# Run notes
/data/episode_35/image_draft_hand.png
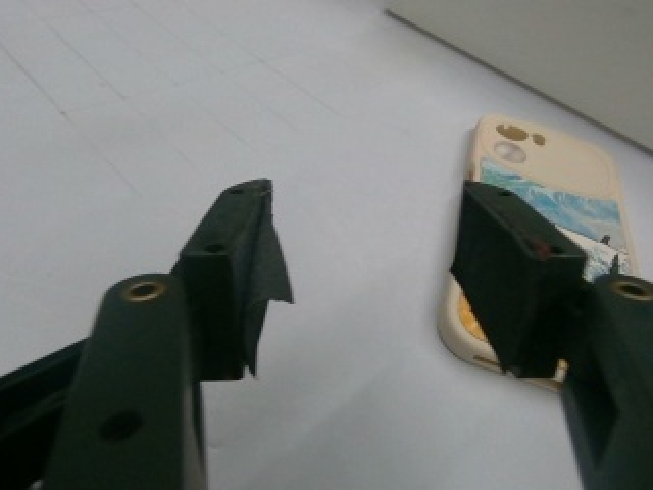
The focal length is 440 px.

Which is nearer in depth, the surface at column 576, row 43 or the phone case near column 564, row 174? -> the phone case near column 564, row 174
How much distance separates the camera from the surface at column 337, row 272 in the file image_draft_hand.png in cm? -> about 18 cm
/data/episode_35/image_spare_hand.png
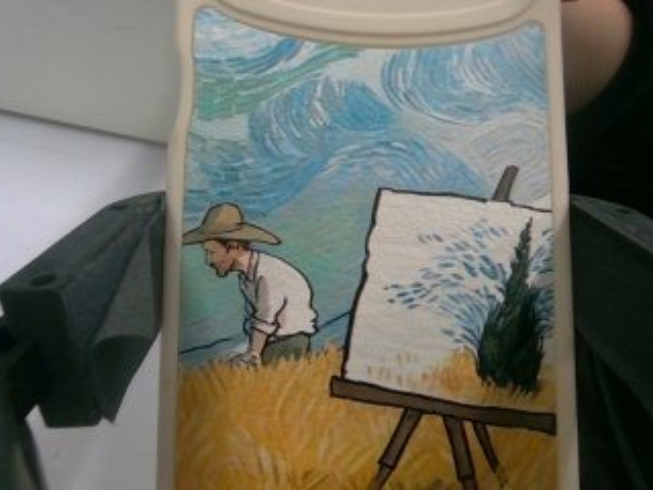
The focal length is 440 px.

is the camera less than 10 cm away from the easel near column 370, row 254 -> yes
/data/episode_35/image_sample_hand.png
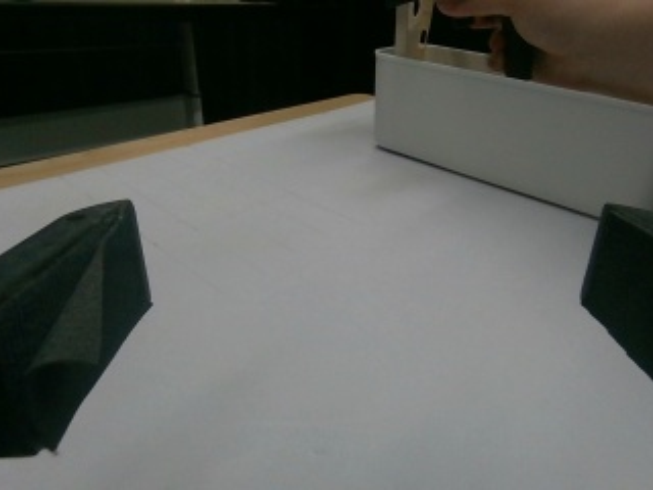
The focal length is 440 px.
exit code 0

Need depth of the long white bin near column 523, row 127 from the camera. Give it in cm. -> about 36 cm
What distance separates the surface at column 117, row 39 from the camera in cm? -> about 161 cm
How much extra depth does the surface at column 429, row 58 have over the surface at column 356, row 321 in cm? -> about 24 cm
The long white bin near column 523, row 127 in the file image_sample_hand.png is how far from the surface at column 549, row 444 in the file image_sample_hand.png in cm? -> about 26 cm
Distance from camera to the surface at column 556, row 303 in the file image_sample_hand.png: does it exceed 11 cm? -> yes
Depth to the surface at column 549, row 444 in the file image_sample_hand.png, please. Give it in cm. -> about 18 cm
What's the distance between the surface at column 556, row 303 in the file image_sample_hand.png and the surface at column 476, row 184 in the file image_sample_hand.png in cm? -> about 17 cm
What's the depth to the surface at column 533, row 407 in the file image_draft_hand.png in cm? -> about 15 cm
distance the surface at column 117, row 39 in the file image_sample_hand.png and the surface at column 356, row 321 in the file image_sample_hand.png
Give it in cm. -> about 176 cm
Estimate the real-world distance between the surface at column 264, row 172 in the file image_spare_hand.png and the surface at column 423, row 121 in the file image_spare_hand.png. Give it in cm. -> about 3 cm
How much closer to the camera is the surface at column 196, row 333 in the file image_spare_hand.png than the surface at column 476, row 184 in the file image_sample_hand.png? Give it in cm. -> 33 cm
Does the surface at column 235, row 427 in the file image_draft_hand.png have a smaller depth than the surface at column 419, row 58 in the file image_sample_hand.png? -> yes
